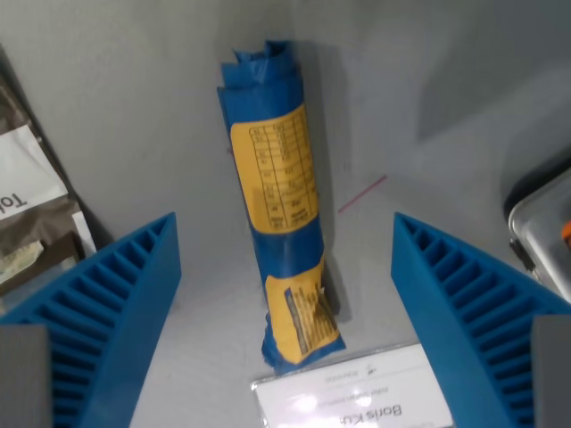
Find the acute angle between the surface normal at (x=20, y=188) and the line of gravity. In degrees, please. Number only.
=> 3
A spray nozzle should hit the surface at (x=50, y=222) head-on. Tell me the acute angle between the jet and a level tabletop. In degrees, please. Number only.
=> 77
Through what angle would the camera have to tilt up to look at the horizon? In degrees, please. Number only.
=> 68
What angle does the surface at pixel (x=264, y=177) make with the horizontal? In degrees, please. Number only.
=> 22
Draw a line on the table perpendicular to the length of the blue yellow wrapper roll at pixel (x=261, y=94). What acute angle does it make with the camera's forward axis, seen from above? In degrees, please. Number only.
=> 80
